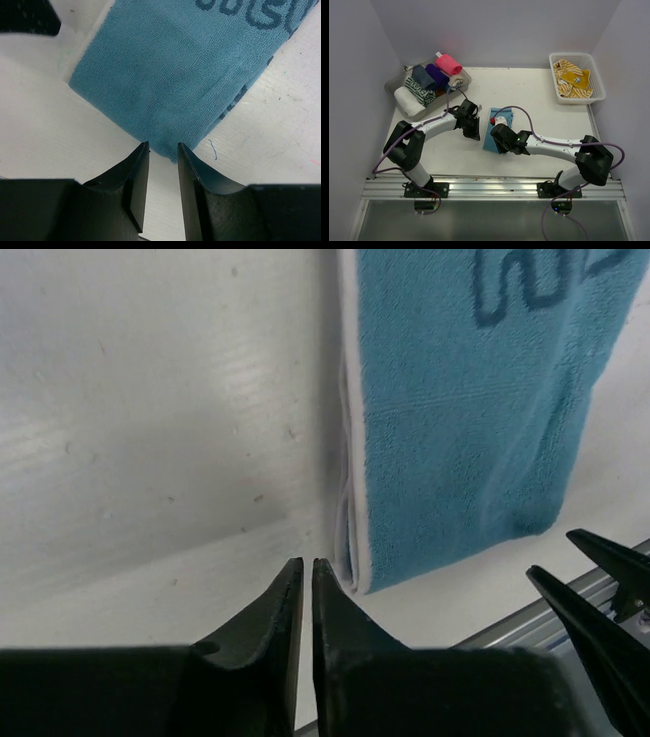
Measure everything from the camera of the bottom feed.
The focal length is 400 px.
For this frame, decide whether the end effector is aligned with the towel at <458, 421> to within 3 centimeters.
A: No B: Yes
A: No

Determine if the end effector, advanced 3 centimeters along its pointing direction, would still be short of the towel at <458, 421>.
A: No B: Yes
B: Yes

